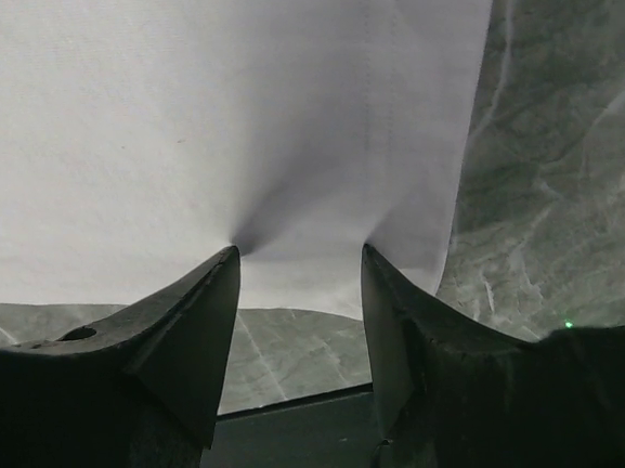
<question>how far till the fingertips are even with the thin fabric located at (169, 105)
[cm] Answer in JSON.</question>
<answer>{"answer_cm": 1.4}</answer>
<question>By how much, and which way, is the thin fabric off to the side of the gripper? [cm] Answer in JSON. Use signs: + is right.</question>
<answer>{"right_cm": -3.4}</answer>
